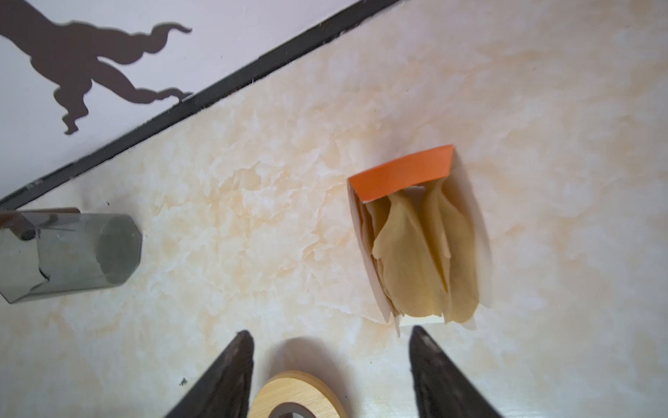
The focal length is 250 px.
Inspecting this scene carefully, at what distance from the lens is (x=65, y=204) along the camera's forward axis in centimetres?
37.7

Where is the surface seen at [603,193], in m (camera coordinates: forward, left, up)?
(0.190, -0.202, 0.011)

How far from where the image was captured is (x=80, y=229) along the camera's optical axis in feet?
0.892

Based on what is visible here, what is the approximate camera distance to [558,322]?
195 mm

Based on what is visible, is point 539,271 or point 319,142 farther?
point 319,142

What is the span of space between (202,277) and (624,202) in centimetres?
39.2

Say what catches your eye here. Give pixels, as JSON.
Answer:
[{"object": "coffee filters", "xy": [418, 254]}]

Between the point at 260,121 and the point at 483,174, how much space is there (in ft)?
0.758

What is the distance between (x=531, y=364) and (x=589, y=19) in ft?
0.847

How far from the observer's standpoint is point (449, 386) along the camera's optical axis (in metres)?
0.067

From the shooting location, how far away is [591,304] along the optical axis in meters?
0.190

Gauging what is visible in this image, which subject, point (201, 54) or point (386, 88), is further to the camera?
point (201, 54)

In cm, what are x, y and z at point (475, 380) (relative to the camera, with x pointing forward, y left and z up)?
(21.0, -11.6, -13.0)

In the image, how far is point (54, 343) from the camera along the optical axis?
0.369 m

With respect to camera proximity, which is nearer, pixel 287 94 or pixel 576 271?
pixel 576 271

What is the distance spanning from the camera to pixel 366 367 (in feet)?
0.773

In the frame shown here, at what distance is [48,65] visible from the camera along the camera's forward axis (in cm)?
25.7

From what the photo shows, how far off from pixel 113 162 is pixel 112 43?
0.162m
